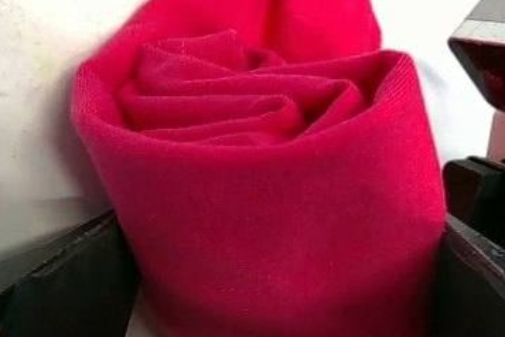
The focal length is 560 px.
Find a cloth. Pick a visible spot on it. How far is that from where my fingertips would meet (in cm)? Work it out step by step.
Where the fingertips would meet: at (280, 216), depth ≈ 14.9 cm
Cloth: at (318, 249), depth ≈ 11.3 cm
Forward = object depth − fingertip depth = 11.3 − 14.9 = -3.6 cm
Right of the fingertips ≈ 0.9 cm
Down from the fingertips ≈ 0.3 cm
Distance = √(forward² + right² + down²) = √((-3.6)² + 0.9² + 0.3²) = 3.7 cm
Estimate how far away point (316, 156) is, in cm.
10.3
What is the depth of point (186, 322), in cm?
12.8
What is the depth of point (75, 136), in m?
0.14
